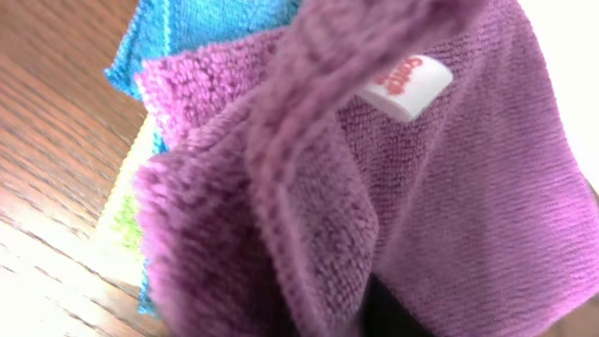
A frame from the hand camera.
Question: How far does the camera sit from the surface at (482, 155)? [m]
Answer: About 0.106 m from the camera.

Question: Estimate, in the real 3D scene, the distance from the surface at (503, 273) to the surface at (14, 68). [m]
Answer: Straight line: 0.203 m.

Question: The surface at (14, 68): how much farther than the surface at (503, 273)? [m]
Answer: My estimate is 0.021 m.

Question: Next, the distance between the surface at (565, 57) and the surface at (60, 147). [m]
Answer: Best guess: 0.362 m.

Question: If you measured straight from the surface at (67, 282) to the surface at (108, 120) with a ruler, what would you get? [m]
Answer: They're about 0.074 m apart.

